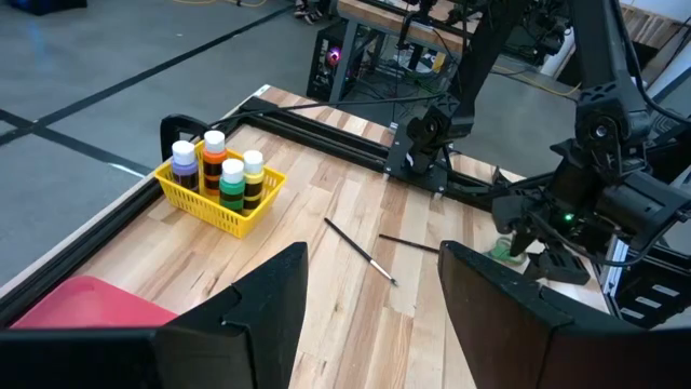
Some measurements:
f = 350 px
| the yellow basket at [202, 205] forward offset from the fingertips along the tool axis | 0.345 m |
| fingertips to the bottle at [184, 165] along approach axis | 0.354 m |
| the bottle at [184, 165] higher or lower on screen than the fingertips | higher |
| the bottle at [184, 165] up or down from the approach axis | down |
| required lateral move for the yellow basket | left |
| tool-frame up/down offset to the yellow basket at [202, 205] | down 0.117 m |
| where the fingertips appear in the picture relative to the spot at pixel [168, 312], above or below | above |
